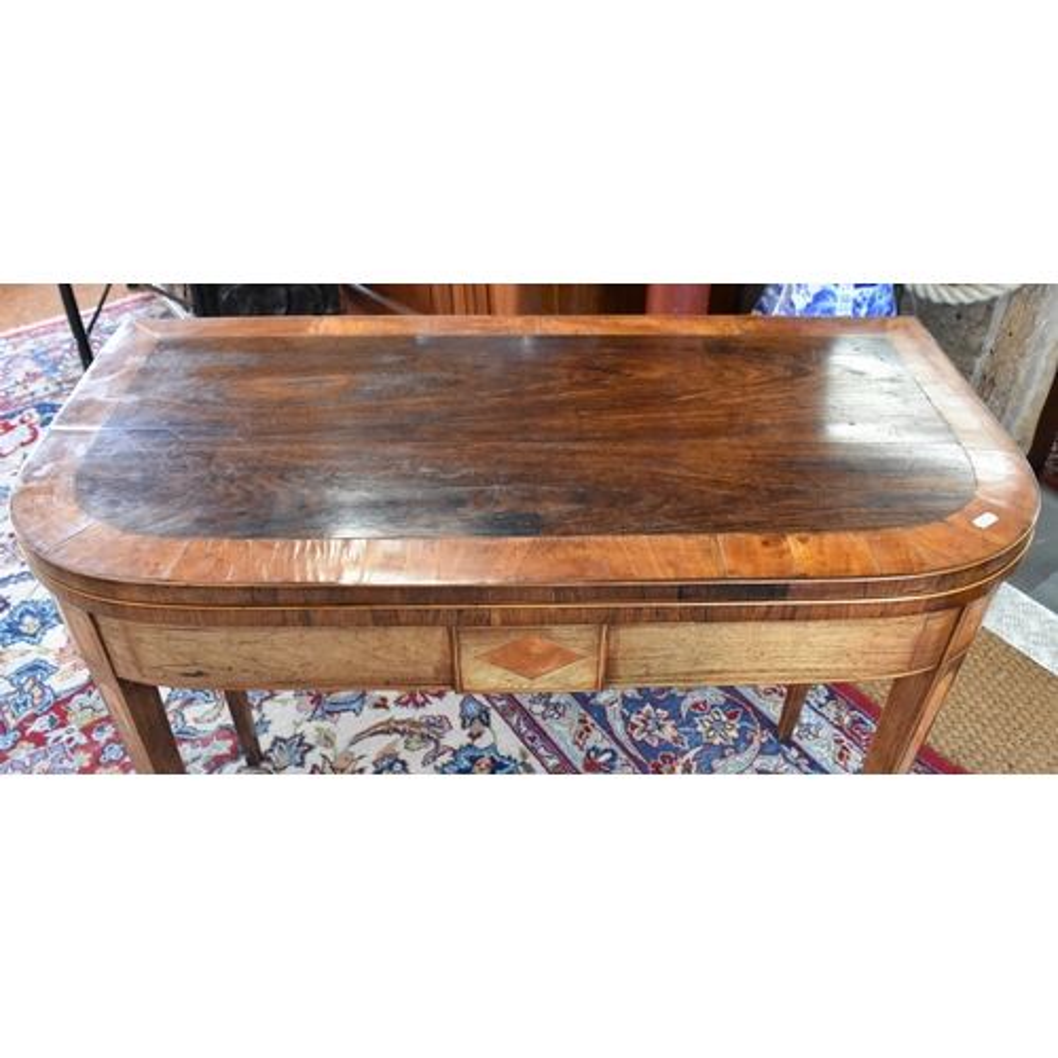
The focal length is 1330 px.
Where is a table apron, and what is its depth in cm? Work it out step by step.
Position in the image: (525, 654)
Opposite edges: (113, 661), (951, 648)
Size in pixels = √((951 − 113)² + (661 − 648)²) = 838 px
True size ≈ 75.9 cm
Distance from the camera = focal length × true size ÷ size in pixels = 1330 × 75.9 ÷ 838 = 120.5 cm
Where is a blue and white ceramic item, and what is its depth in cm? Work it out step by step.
Position in the image: (828, 299)
Opposite edges: (758, 301), (894, 299)
Size in pixels = √((894 − 758)² + (301 − 299)²) = 136 px
True size ≈ 18.1 cm
Distance from the camera = focal length × true size ÷ size in pixels = 1330 × 18.1 ÷ 136 = 177.0 cm
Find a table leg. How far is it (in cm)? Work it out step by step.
Position in the image: (919, 701)
Opposite edges: (874, 773), (989, 595)
Size in pixels = √((989 − 874)² + (773 − 595)²) = 212 px
True size ≈ 20.5 cm
Distance from the camera = focal length × true size ÷ size in pixels = 1330 × 20.5 ÷ 212 = 128.6 cm
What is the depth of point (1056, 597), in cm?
181.9
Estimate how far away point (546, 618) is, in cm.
117.3
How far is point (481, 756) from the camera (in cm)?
156.4
